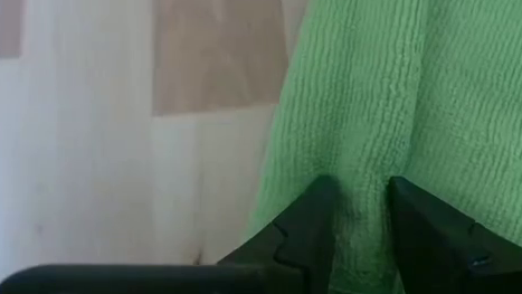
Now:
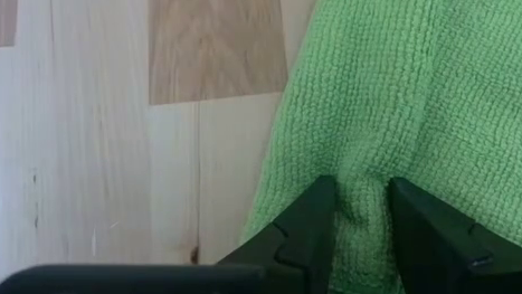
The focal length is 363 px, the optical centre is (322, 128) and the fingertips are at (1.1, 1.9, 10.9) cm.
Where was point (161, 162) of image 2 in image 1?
[164, 169]
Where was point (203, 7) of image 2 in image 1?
[207, 18]
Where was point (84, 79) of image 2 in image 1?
[89, 90]
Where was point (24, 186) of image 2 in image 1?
[27, 192]
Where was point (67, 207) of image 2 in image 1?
[71, 212]
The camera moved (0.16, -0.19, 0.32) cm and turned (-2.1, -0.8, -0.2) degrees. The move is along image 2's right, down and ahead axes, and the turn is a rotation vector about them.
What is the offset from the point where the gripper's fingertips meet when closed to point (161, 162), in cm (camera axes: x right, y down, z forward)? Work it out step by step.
Same point in image 1: (164, 169)
Lens distortion: small
With the camera's turn undone = (164, 169) rotated by (2.1, 0.8, 0.2) degrees = (170, 155)
Shift in x = 170 - 161 = 9 px, too small to triangulate
Estimated depth: about 10.6 cm
Right of the camera = (x - centre x) * depth / focal length = (161 - 322) * 10.6 / 363 = -4.7 cm
Down from the camera = (y - centre y) * depth / focal length = (162 - 128) * 10.6 / 363 = 1.0 cm
From the fingertips = (right, down, depth) - fingertips = (-4.7, 1.0, 10.6) - (1.1, 1.9, 10.9) = (-5.8, -0.9, -0.3) cm
If I closed now, would that point be between the fingertips? no
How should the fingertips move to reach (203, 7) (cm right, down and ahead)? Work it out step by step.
Same point in image 1: (207, 18)
Lens distortion: small
With the camera's turn undone = (207, 18) rotated by (2.1, 0.8, 0.2) degrees = (212, 3)
Shift in x = 212 - 203 = 9 px, too small to triangulate
Estimated depth: about 11.7 cm
Right of the camera = (x - centre x) * depth / focal length = (203 - 322) * 11.7 / 363 = -3.8 cm
Down from the camera = (y - centre y) * depth / focal length = (7 - 128) * 11.7 / 363 = -3.9 cm
From the fingertips = (right, down, depth) - fingertips = (-3.8, -3.9, 11.7) - (1.1, 1.9, 10.9) = (-4.9, -5.8, 0.8) cm
If I closed now, would that point be between the fingertips? no
